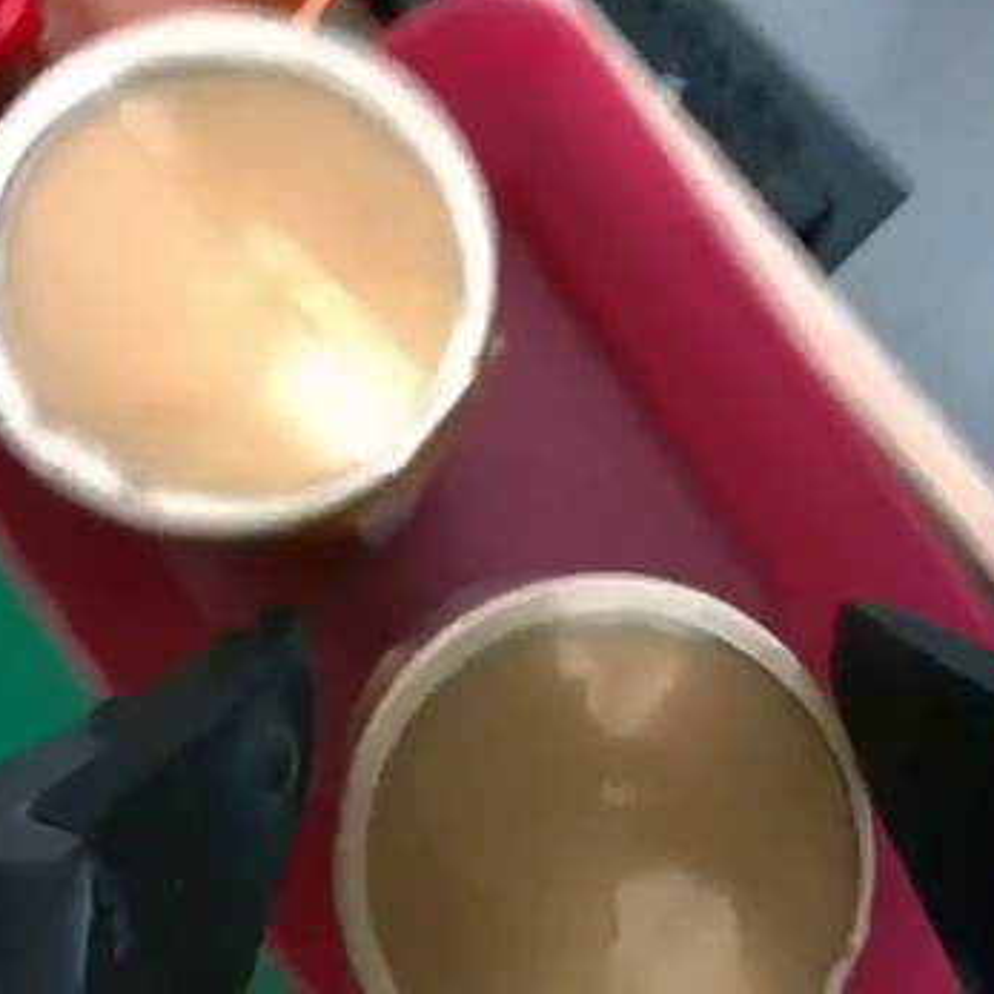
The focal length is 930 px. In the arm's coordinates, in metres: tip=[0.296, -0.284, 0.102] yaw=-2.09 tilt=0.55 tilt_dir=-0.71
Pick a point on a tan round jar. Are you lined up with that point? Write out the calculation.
Tan round jar: at (605, 794)
Going straight down, the gripper lands at: (590, 643)
Gap right in the image ≈ -0.001 m
Gap up in the image ≈ -0.016 m
Image right, in the arm's axes = (cos(yaw), sin(yaw)) = (cos(-2.09), sin(-2.09)) = (-0.496, -0.868)
Image up, in the arm's axes = (-sin(yaw), cos(yaw)) = (0.868, -0.496)
Move = gap right × image right + gap up × image up = -0.001 × (-0.496, -0.868) + (-0.016) × (0.868, -0.496) = (-0.013, 0.009) m
Target = tip + move = (0.296, -0.284) + (-0.013, 0.009) = (0.283, -0.275) m
Distance to move = √((-0.013)² + 0.009²) = 0.016 m
Lined up (within 0.02 m)? 0.016 < 0.02, so yes
